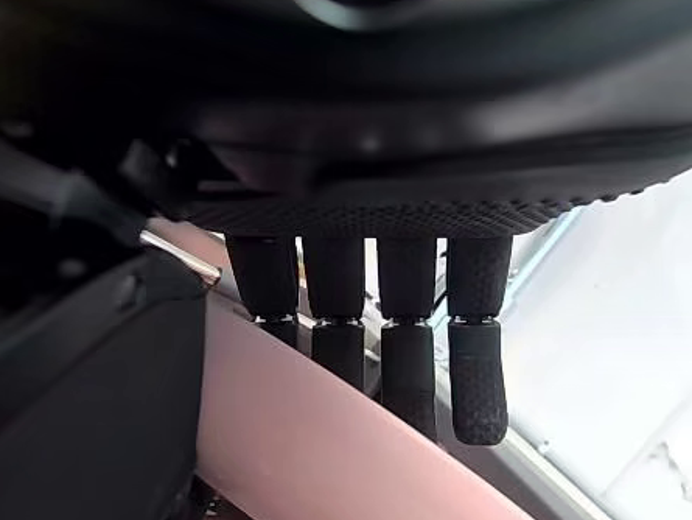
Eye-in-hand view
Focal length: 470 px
What's the camera-distance offset of the point at (x=257, y=242) beyond the point at (x=11, y=137)? Give it in cm. Format: JSON
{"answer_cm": 6.1}
What's the camera-distance offset of the point at (x=499, y=516) beyond the point at (x=636, y=3)? Give it in cm. Format: JSON
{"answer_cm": 2.5}
What's the camera-distance offset of the point at (x=280, y=271) beyond the point at (x=165, y=7)? Give it in cm. Format: JSON
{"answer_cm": 7.9}
